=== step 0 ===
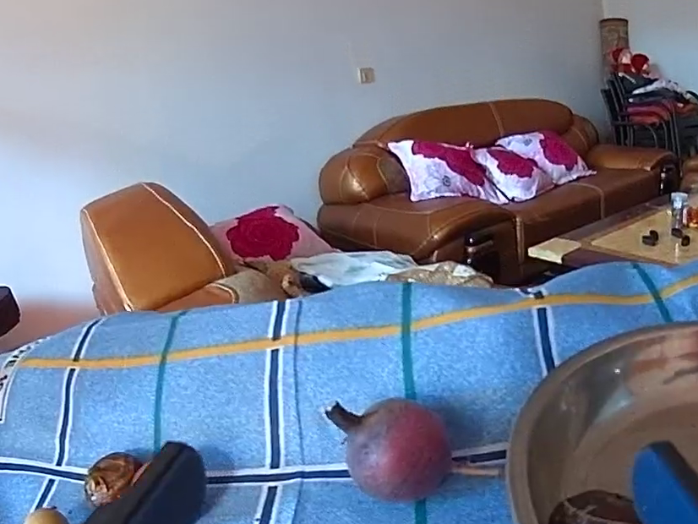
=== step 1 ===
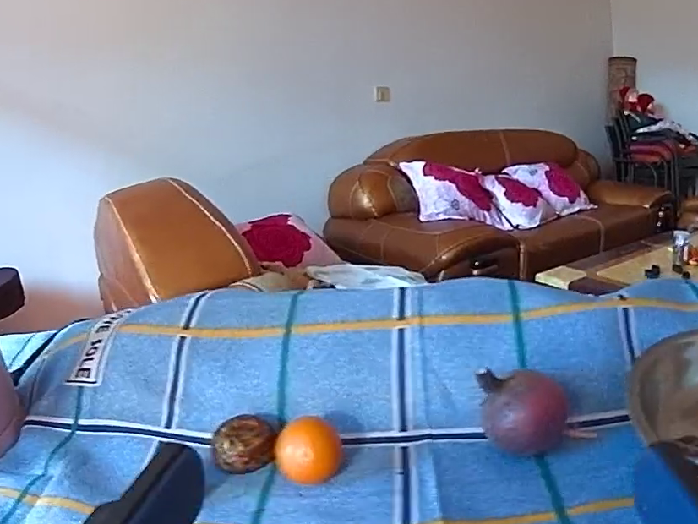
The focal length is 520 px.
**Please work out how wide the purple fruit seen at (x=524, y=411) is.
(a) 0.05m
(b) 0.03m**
(a) 0.05m

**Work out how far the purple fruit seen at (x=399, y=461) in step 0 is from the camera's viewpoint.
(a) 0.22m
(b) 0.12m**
(a) 0.22m

